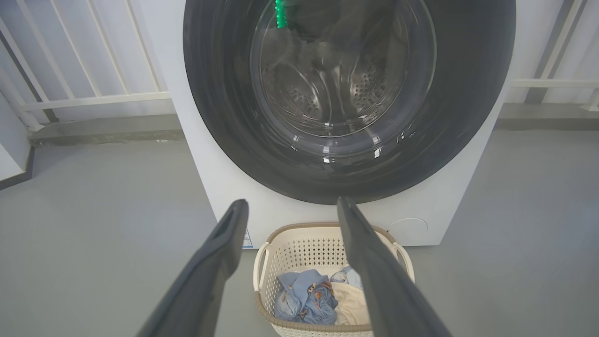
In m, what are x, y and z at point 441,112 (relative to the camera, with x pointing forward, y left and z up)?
(0.372, -0.233, 0.081)

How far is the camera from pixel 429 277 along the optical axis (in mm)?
550

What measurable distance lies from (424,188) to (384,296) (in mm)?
501

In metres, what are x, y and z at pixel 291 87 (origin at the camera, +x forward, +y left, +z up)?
(0.434, 0.010, 0.140)

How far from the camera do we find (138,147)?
121.2cm

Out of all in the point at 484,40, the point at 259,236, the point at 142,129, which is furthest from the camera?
the point at 142,129

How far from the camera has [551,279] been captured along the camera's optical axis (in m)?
0.515

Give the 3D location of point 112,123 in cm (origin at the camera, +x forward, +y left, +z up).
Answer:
(124.3, 100.2, 21.3)

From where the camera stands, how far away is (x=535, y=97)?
123.5 centimetres

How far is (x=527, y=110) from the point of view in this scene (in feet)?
3.848

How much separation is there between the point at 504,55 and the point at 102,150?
1605 mm

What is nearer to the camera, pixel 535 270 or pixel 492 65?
pixel 492 65

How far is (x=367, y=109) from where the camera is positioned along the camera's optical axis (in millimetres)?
451

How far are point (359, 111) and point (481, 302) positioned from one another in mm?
500

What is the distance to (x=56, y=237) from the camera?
28.27 inches

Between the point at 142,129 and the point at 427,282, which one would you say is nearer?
the point at 427,282

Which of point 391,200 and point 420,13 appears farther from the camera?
point 391,200

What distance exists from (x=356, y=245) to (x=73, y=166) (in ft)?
4.859

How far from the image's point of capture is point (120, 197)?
0.878m

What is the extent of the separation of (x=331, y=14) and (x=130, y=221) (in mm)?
852

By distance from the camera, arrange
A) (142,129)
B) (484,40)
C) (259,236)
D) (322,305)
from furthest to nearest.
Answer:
(142,129) → (259,236) → (322,305) → (484,40)

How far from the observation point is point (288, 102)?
1.464 ft

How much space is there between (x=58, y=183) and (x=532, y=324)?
1.621m
